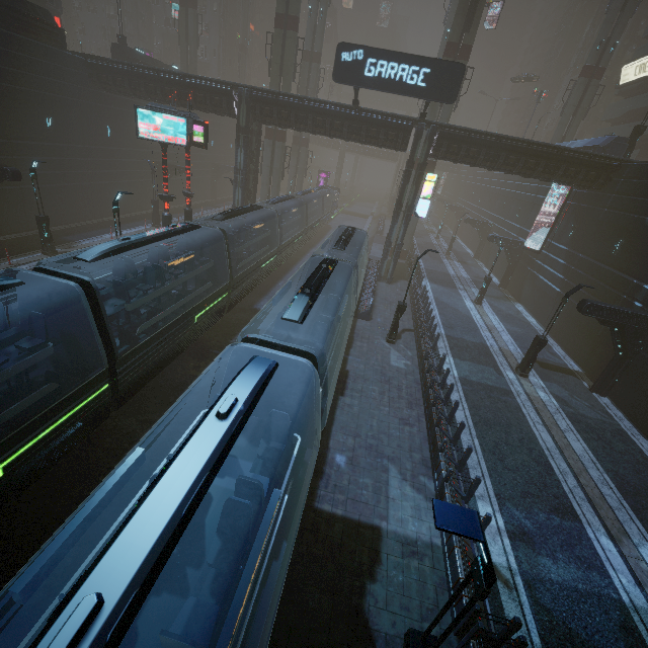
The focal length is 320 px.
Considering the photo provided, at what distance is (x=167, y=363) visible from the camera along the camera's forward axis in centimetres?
1371

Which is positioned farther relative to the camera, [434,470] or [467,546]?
[434,470]

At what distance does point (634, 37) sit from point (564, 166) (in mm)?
58203

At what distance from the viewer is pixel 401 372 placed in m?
16.5

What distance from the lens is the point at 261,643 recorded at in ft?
22.6

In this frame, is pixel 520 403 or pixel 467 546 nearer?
pixel 467 546

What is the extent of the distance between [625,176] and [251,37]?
249 ft

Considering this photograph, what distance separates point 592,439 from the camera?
47.5 ft

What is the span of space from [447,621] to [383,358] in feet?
35.9

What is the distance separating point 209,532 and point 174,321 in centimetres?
930

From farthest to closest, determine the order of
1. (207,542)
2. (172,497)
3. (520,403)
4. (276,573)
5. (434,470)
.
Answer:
(520,403) → (434,470) → (276,573) → (207,542) → (172,497)

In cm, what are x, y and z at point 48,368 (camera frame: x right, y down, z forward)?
(-874, 140, 1027)

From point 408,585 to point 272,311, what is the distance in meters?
16.9

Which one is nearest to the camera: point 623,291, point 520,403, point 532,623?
point 532,623

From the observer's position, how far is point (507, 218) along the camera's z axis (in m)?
38.7

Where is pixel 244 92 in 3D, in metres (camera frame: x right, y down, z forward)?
(-5.94, -17.28, 24.20)

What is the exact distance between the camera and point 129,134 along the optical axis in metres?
30.7

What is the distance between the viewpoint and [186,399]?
13.6 m

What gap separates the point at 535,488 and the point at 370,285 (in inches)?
673

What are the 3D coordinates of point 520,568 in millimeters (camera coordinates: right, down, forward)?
(5428, 6739, 8930)

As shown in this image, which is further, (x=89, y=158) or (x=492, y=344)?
(x=89, y=158)

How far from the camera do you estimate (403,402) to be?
47.1 ft

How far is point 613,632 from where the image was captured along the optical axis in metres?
7.98
